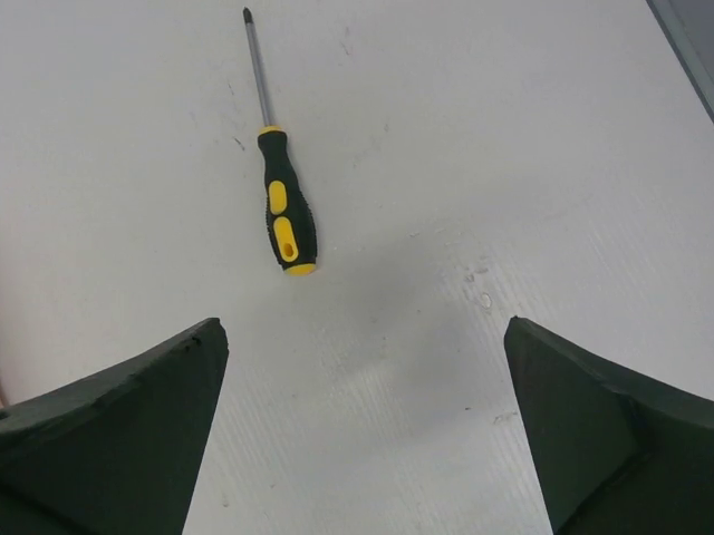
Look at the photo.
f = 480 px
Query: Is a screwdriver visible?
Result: Yep.
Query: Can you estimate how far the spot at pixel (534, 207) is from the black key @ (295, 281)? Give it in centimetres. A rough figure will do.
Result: Not in view.
